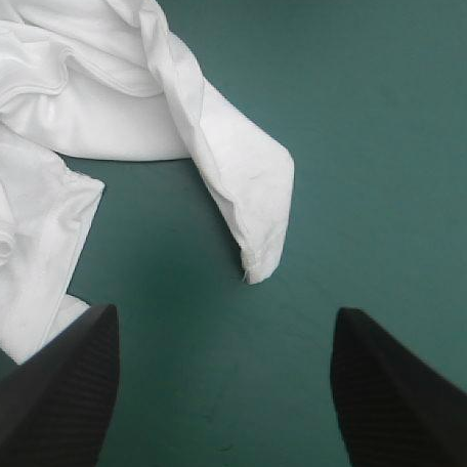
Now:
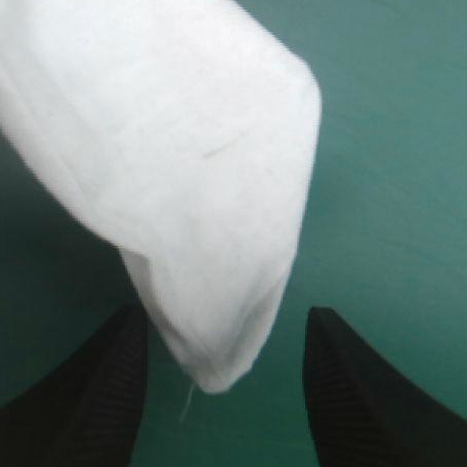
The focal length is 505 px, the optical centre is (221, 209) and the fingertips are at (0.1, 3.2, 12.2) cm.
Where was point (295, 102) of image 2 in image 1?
[284, 162]
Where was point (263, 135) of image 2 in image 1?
[272, 173]
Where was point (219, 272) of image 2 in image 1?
[256, 219]
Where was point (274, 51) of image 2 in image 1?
[275, 144]
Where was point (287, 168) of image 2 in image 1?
[282, 186]
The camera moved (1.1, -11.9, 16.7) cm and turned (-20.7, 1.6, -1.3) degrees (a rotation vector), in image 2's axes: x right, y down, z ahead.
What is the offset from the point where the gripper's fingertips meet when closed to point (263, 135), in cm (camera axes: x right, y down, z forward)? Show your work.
In image 1: (272, 173)
Lens distortion: small
Corrected for the turn = (272, 173) rotated by (20.7, -1.6, 1.3) degrees = (265, -23)
Shift in y = -23 − 135 = -158 px
Pixels from centre = -23 − 209 = -232 px
Depth = (focal length × move down − pixels from centre × move ahead) ÷ shift = (505 × (-11.9) − (-232) × 16.7) ÷ (-158) = (-6009.5 − (-3874.4)) ÷ (-158) = -2135.1 ÷ (-158) = 13.5 cm
Right of the camera = (x − centre x) × depth ÷ focal length = (263 − 221) × 13.5 ÷ 505 = 1.1 cm
Down from the camera = (y − centre y) × depth ÷ focal length = (135 − 209) × 13.5 ÷ 505 = -2.0 cm
From the fingertips = (right, down, depth) − fingertips = (1.1, -2.0, 13.5) − (0.1, 3.2, 12.2) = (1.0, -5.2, 1.3) cm
If I closed now, would that point be between the fingertips? no
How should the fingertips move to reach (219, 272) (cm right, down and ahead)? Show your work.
In image 1: (256, 219)
Lens distortion: small
Corrected for the turn = (256, 219) rotated by (20.7, -1.6, 1.3) degrees = (245, 30)
Shift in y = 30 − 272 = -242 px
Pixels from centre = 30 − 209 = -179 px
Depth = (focal length × move down − pixels from centre × move ahead) ÷ shift = (505 × (-11.9) − (-179) × 16.7) ÷ (-242) = (-6009.5 − (-2989.3)) ÷ (-242) = -3020.2 ÷ (-242) = 12.5 cm
Right of the camera = (x − centre x) × depth ÷ focal length = (219 − 221) × 12.5 ÷ 505 = 0.0 cm
Down from the camera = (y − centre y) × depth ÷ focal length = (272 − 209) × 12.5 ÷ 505 = 1.6 cm
From the fingertips = (right, down, depth) − fingertips = (0.0, 1.6, 12.5) − (0.1, 3.2, 12.2) = (-0.1, -1.6, 0.3) cm
If I closed now, would that point be between the fingertips? maybe
